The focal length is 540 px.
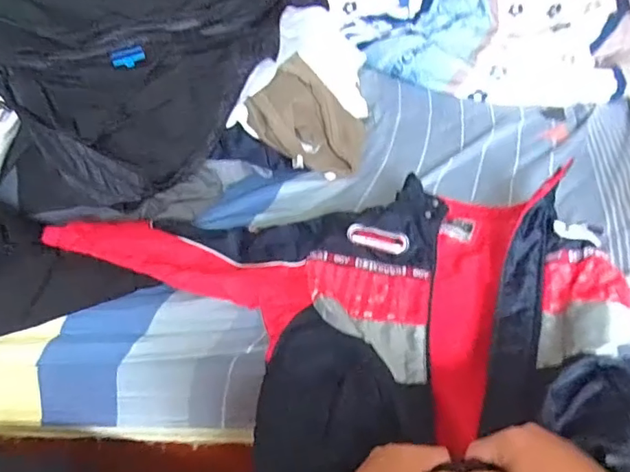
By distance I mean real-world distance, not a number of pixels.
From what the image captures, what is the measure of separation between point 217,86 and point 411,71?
72.9cm

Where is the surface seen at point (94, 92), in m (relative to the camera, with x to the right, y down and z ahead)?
(-0.351, -0.229, 0.856)

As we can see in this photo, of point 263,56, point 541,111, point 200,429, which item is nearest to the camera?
point 200,429

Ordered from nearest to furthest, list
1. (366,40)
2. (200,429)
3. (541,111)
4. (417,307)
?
(417,307)
(200,429)
(541,111)
(366,40)

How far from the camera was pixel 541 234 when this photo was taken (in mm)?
709

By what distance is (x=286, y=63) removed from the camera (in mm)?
969

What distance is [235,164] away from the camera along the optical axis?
101.2cm

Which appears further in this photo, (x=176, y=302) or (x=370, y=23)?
(x=370, y=23)

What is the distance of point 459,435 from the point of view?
23.14 inches

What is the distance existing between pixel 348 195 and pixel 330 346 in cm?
40.5

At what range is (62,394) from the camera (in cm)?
81.7

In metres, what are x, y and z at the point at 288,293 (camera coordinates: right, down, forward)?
(-0.035, 0.075, 0.698)

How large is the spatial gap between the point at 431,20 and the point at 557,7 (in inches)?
15.38

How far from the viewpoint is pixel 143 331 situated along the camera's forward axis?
75.9 centimetres

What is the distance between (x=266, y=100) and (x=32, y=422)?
643 millimetres

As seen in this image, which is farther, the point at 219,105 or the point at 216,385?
the point at 219,105

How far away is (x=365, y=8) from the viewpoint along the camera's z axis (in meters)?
1.69

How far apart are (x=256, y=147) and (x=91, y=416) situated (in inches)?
20.35

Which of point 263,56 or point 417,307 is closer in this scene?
point 417,307

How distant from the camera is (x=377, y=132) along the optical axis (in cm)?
116.7

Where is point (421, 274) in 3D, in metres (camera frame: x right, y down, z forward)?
(0.147, 0.053, 0.739)

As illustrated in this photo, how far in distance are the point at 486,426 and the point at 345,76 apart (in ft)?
2.73

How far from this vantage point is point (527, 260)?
2.258 feet
